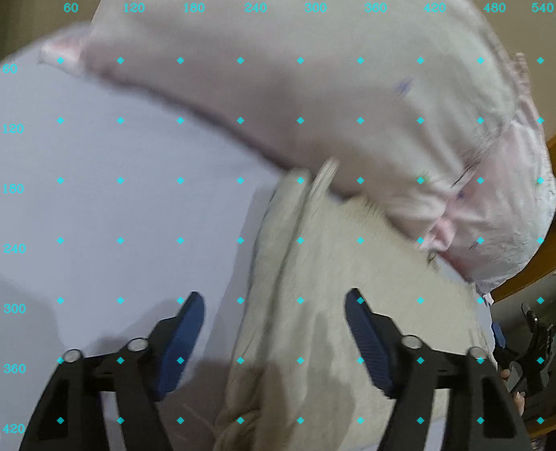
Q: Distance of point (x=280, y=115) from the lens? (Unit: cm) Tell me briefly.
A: 20.9cm.
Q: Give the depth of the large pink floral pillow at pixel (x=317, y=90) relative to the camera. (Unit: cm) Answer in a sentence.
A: Its depth is about 18.9cm.
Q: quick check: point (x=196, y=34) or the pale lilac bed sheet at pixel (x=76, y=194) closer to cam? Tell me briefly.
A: Going with the pale lilac bed sheet at pixel (x=76, y=194).
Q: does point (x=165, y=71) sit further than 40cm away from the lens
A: nope
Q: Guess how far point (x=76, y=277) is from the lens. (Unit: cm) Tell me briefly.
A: Maybe 9.8cm.
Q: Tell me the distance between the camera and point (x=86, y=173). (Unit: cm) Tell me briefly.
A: Looks like 12.9cm.
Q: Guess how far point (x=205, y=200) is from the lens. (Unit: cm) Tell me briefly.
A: 17.3cm, roughly.
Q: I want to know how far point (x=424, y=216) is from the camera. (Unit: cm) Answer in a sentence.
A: Its depth is about 30.7cm.
